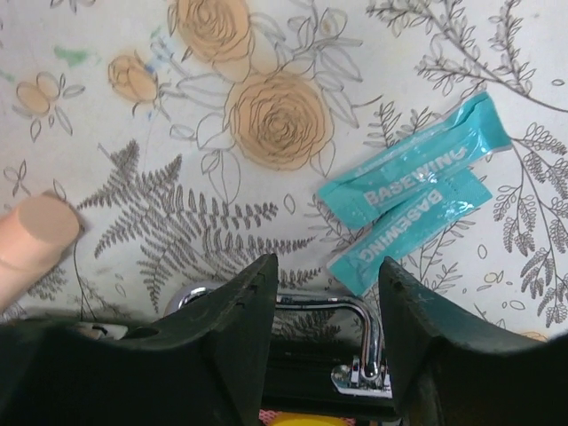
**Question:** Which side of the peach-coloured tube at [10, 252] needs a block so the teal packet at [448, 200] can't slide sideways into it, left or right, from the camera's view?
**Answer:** Right.

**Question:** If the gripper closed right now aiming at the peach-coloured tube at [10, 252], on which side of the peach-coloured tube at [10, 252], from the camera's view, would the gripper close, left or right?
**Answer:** Right.

